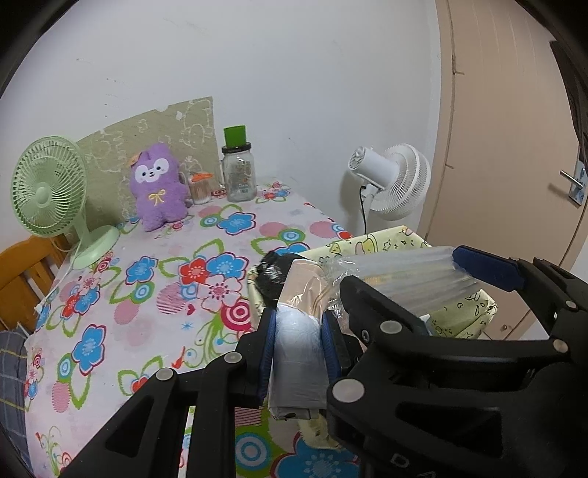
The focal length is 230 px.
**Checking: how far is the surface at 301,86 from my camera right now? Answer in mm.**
550 mm

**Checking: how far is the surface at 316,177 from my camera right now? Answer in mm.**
769 mm

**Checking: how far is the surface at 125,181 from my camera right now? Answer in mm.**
470 mm

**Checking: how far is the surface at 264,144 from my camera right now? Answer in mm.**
618 mm

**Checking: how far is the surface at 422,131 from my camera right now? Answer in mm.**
853 mm

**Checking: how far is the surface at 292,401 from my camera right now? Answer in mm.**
86 mm

